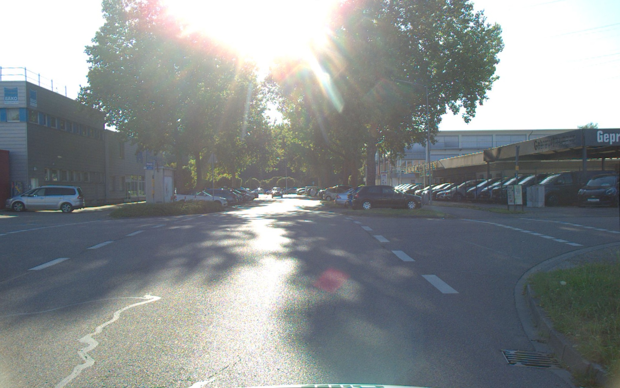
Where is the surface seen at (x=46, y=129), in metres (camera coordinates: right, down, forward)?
(-20.47, -4.42, 39.74)

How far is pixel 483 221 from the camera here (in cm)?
2012

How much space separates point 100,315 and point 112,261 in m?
5.04

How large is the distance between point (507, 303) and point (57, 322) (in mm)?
5773

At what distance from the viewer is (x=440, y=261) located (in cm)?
1069

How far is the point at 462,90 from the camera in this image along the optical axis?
3618 centimetres

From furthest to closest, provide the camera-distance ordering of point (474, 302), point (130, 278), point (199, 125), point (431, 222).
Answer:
1. point (199, 125)
2. point (431, 222)
3. point (130, 278)
4. point (474, 302)

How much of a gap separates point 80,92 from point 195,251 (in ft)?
103

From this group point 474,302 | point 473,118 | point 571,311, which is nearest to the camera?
point 571,311

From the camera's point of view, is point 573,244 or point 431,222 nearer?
point 573,244

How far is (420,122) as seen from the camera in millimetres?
46715

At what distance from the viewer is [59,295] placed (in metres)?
7.89

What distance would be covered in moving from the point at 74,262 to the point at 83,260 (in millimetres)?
342

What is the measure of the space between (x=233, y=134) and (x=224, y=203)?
700 centimetres

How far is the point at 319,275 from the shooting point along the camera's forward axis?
9.07 m

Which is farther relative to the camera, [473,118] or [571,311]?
[473,118]

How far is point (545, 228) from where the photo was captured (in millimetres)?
16890

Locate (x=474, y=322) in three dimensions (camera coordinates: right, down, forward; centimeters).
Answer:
(189, 150, 620)

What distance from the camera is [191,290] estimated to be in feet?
25.4

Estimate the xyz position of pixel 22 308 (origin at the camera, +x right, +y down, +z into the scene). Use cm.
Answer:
(-395, 151, 704)

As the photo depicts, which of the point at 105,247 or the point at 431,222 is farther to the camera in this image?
the point at 431,222

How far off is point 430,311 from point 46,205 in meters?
33.8

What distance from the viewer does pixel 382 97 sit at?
1467 inches
